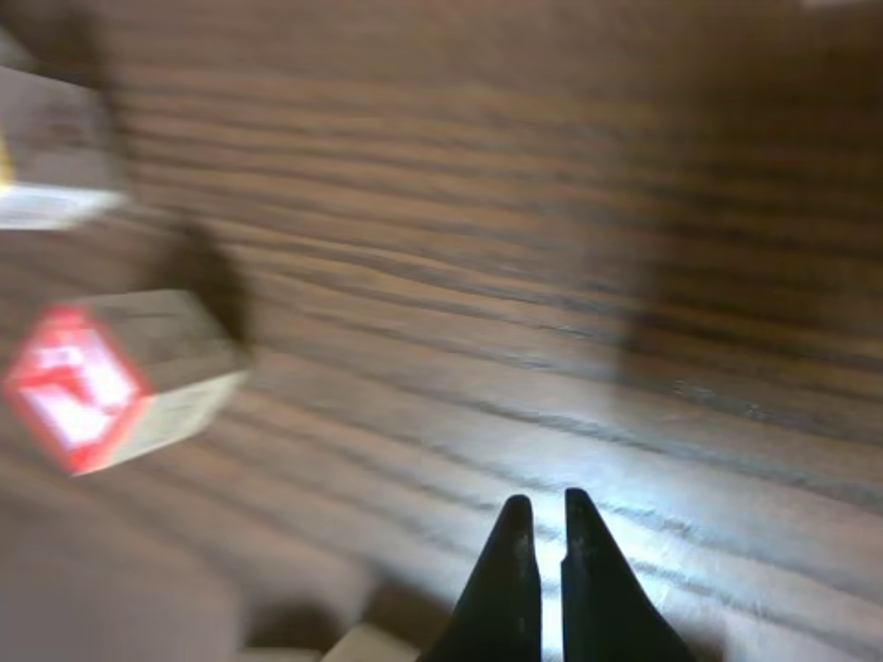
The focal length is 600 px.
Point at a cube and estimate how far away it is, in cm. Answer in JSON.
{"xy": [124, 377], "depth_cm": 12.6}
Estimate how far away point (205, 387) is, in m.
0.143
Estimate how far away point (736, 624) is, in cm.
12.5
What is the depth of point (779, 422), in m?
0.117
